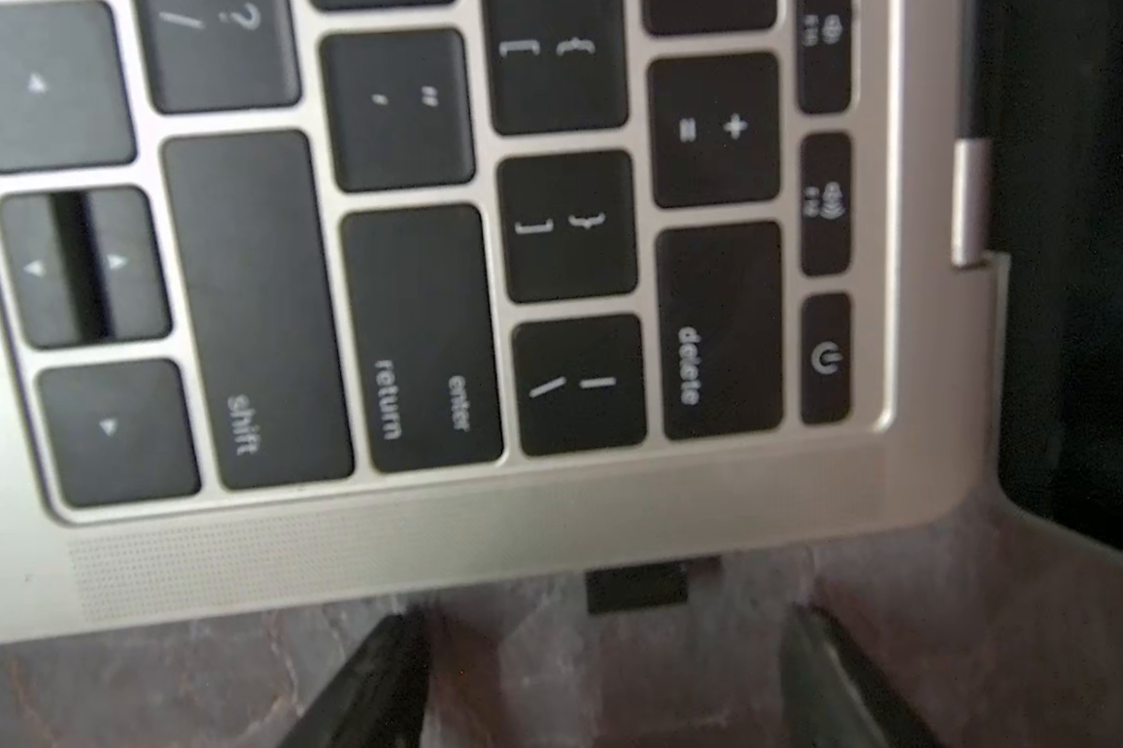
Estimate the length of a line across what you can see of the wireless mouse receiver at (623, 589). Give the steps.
Real size ~ 1.5 cm
Edges: (586, 594), (688, 582)
Size in the image = sqrt((688 - 586)**2 + (594 - 582)**2) = 103 px
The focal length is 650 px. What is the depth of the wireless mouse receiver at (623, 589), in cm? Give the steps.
Depth = focal length * real size / size in the image = 650 * 1.5 / 103 = 9.5 cm
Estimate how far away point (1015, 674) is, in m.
0.109
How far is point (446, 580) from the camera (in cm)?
8.6
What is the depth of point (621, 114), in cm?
7.8
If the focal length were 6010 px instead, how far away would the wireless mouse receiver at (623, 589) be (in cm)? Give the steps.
Depth = focal length * real size / size in the image = 6010 * 1.5 / 103 = 87.5 cm
